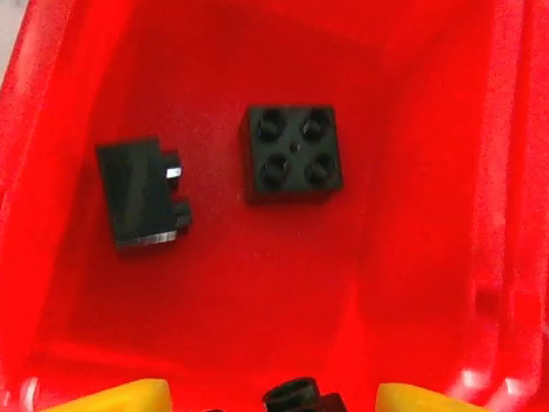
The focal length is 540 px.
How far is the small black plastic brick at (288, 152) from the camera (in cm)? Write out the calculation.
Real size ~ 3.3 cm
Edges: (243, 155), (339, 150)
Size in the image = sqrt((339 - 243)**2 + (155 - 150)**2) = 96 px
Depth = focal length * real size / size in the image = 540 * 3.3 / 96 = 18.6 cm
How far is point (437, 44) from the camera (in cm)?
17.1
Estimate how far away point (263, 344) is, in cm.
19.0
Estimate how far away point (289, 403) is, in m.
0.09
